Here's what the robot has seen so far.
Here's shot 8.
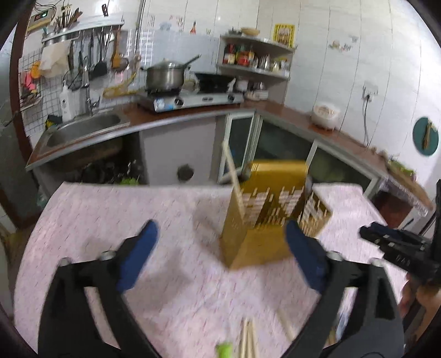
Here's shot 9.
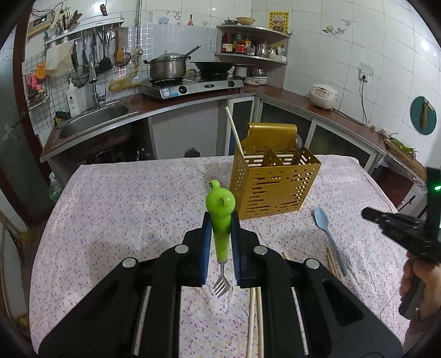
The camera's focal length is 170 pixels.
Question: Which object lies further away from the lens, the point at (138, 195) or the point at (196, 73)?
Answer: the point at (196, 73)

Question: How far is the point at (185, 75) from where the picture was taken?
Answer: 1269 mm

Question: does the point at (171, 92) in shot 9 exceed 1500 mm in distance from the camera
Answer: nope

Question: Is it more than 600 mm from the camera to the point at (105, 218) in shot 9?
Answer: nope

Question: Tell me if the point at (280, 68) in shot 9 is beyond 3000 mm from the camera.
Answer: nope

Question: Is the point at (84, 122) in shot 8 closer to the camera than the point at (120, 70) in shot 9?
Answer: yep

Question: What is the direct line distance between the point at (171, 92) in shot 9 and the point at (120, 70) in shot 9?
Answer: 560 mm

